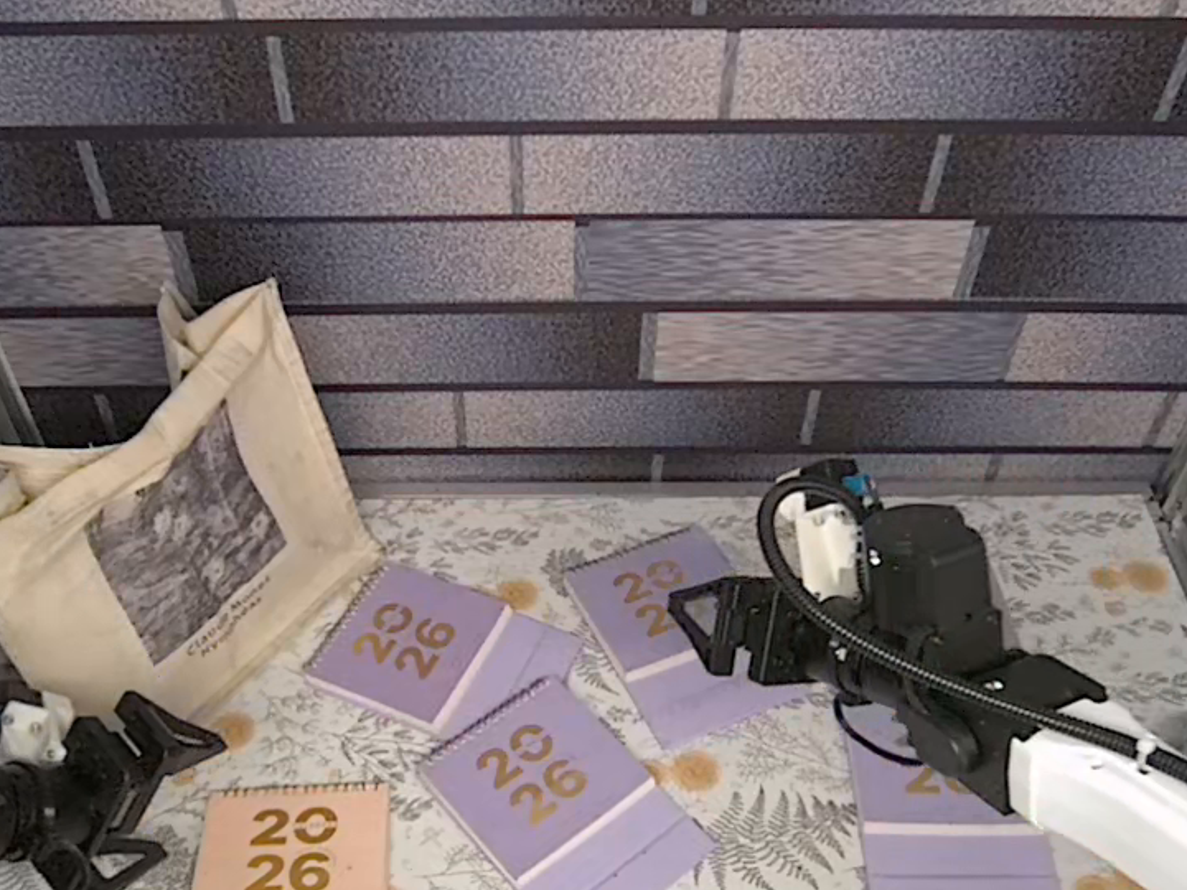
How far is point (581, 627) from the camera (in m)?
1.125
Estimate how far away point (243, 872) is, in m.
0.941
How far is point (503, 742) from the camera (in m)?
1.028
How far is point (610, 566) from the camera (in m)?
1.162
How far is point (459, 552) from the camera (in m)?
1.191
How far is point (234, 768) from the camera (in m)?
1.033
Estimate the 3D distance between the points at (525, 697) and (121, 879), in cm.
38.1
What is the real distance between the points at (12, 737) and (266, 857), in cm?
23.6
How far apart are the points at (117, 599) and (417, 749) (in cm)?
27.9
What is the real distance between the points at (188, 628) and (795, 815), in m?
0.535
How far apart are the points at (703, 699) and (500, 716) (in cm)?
18.3
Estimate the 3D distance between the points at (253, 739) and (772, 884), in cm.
46.2
